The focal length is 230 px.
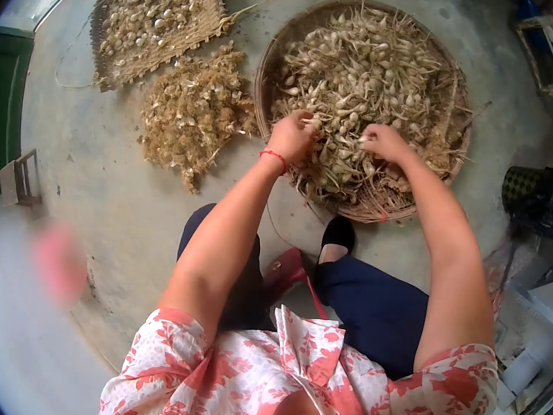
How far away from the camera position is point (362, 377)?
0.180 metres

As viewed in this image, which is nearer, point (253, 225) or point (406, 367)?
point (406, 367)

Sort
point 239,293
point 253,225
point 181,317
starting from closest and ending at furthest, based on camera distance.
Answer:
point 181,317, point 253,225, point 239,293

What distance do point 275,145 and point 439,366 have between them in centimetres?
36.6

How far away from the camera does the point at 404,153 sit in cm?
36.9

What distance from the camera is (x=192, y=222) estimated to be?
0.381 m

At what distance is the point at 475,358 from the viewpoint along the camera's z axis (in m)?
0.114

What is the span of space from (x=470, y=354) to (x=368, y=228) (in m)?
0.497

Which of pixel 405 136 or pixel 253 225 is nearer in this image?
pixel 253 225

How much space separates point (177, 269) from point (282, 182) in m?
0.371

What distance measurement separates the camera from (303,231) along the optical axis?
1.975 ft

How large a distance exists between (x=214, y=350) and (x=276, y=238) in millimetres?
404

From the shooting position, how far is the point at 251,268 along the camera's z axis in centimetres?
44.2

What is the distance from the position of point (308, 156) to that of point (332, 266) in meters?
0.268

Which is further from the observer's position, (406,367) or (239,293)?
(239,293)

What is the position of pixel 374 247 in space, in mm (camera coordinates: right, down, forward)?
(285, 117, 622)

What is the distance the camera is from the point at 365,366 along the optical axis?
0.650 feet

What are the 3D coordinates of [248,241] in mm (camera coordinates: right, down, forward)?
(-40, 47, 322)

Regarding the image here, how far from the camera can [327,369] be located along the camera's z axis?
0.196 m

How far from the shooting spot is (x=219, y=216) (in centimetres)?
30.4

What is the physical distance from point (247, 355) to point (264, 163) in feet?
0.850

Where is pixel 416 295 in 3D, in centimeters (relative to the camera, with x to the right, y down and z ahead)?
(19.2, 12.2, 25.9)

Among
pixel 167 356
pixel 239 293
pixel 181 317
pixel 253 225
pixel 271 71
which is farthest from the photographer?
pixel 271 71
